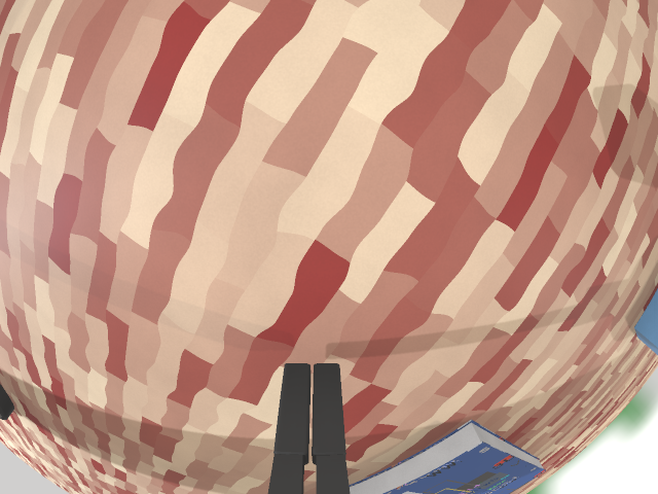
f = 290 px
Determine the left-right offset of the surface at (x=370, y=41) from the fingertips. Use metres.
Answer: 0.019 metres to the right
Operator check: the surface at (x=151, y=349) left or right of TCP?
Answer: left
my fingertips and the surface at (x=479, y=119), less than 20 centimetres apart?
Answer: yes
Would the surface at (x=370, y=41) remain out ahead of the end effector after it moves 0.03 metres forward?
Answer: no
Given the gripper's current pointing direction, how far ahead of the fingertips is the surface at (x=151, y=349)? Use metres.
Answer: 0.007 metres
